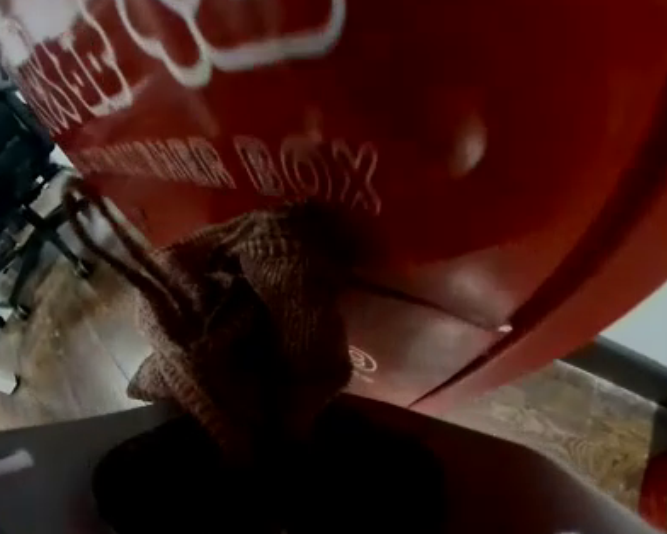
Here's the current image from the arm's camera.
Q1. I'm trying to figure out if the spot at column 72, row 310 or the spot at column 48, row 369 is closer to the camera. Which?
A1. The spot at column 48, row 369.

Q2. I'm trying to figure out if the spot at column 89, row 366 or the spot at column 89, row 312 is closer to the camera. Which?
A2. The spot at column 89, row 366.

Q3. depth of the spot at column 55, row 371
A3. 38.1 centimetres.

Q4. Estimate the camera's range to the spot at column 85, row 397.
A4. 35.3 centimetres.

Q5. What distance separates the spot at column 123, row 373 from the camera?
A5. 38.9 centimetres.

